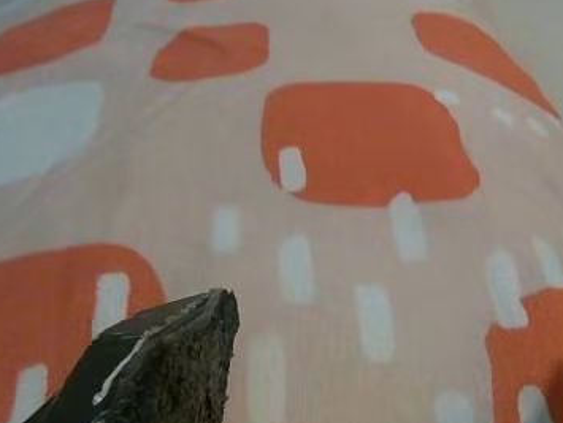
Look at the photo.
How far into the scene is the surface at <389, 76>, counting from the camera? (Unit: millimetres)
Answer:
166
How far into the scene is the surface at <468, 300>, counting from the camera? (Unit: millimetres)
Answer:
113
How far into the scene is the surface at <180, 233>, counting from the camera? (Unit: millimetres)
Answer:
127
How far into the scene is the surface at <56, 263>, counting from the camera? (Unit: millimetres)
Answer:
126
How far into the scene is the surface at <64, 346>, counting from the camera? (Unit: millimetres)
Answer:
109
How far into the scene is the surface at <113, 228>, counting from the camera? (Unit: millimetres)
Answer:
129
